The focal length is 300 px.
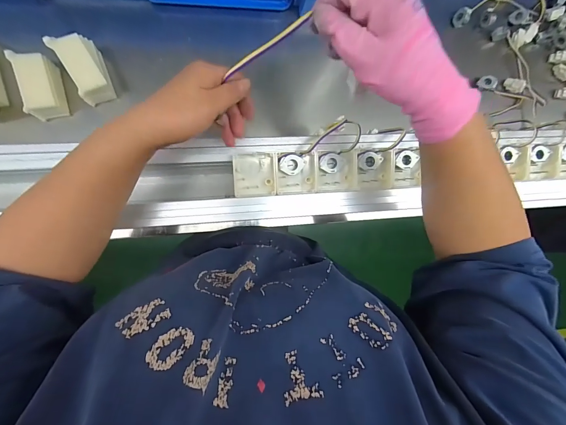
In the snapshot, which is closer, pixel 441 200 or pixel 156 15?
pixel 441 200

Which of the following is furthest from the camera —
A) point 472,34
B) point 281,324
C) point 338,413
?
point 472,34

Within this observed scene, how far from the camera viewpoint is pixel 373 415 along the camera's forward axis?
180mm

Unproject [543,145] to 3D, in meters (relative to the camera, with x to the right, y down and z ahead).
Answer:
(0.363, -0.094, 0.419)

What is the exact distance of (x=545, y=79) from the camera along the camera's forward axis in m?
0.59

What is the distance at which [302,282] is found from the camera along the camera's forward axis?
0.27 meters

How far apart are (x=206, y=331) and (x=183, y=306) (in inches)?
1.14

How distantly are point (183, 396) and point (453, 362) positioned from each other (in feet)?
0.60

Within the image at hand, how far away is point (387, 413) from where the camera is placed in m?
0.18

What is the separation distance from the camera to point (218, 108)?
0.26 metres

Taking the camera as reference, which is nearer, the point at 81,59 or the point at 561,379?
the point at 561,379

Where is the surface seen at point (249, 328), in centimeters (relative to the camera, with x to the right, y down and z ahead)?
(-2.6, 8.9, 23.0)

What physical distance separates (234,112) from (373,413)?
0.917ft

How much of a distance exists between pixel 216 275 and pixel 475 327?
21.5cm

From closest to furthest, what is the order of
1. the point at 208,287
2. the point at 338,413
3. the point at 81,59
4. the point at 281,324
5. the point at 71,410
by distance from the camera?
the point at 71,410 → the point at 338,413 → the point at 281,324 → the point at 208,287 → the point at 81,59

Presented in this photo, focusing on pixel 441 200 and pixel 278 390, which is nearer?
pixel 278 390

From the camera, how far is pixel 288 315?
0.770ft

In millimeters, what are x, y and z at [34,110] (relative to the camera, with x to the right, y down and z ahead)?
(-347, -142, 419)

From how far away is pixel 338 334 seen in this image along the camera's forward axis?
0.730ft

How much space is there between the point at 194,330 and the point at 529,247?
0.960ft

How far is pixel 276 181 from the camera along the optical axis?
1.205ft

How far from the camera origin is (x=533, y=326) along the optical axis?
22.1 cm

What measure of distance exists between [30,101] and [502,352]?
0.59m
